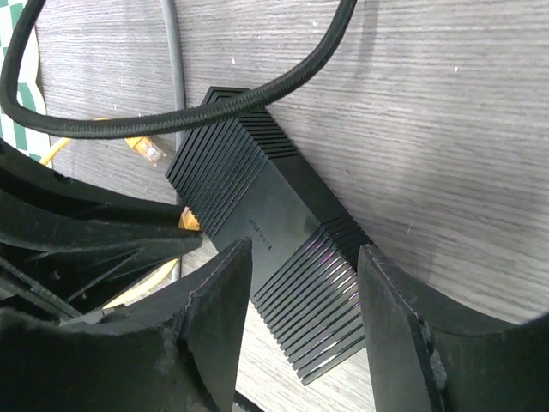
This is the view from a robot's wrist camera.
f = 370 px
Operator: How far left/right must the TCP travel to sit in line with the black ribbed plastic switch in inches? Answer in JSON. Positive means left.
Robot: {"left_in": 0.8}
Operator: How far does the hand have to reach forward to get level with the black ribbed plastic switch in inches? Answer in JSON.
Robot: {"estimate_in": 1.3}
